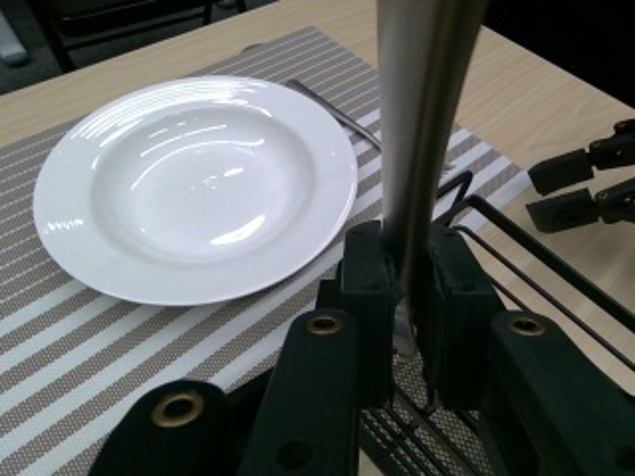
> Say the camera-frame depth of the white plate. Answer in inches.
12.7 inches
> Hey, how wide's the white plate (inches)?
8.1 inches
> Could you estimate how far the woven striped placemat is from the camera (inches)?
9.8 inches
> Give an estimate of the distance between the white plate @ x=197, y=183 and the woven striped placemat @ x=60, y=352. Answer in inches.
5.5 inches
